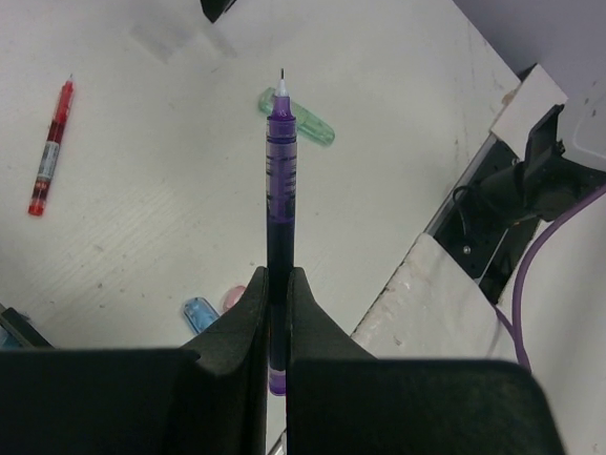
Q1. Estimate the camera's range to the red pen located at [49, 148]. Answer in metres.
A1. about 0.316 metres

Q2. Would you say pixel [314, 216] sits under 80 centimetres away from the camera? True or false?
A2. true

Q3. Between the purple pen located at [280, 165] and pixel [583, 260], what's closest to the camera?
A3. the purple pen located at [280, 165]

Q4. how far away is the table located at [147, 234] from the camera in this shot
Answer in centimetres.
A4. about 33.2 centimetres

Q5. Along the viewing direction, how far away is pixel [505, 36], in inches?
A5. about 25.2 inches

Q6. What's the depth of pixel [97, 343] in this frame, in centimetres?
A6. about 29.7 centimetres

